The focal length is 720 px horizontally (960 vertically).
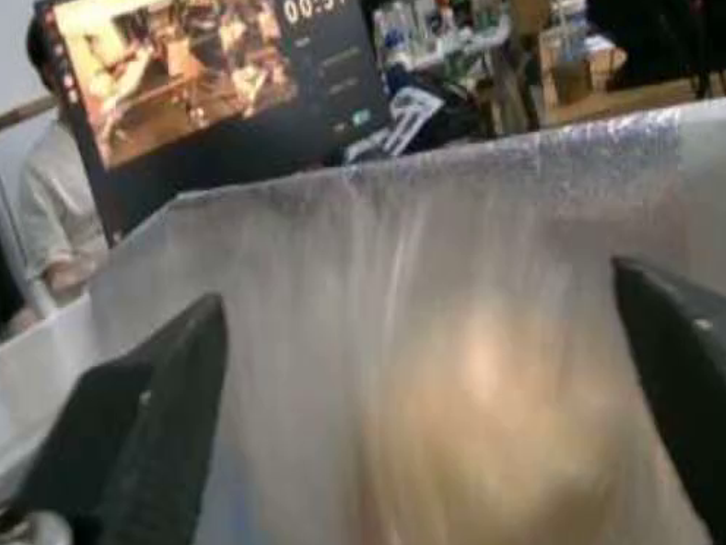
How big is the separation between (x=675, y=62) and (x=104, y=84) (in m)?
1.117

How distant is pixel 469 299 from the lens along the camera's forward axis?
9.69 inches

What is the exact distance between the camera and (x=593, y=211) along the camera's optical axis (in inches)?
8.96

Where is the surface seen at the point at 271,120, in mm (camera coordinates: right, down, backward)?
(-185, -230, -1436)

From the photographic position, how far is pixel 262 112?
142.8 cm

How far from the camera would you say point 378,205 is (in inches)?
10.36

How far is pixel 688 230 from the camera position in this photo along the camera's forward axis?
21.5cm

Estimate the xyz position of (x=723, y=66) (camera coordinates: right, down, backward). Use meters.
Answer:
(0.708, -0.303, -1.389)

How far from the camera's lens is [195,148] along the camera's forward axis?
137.0 cm

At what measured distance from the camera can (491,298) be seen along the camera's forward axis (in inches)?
9.57

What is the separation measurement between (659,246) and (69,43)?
4.023 ft

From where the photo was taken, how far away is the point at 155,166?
132.4 cm

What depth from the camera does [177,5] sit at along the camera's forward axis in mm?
1341

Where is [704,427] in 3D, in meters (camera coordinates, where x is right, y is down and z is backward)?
(0.045, 0.015, -0.092)

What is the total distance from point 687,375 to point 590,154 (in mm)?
139
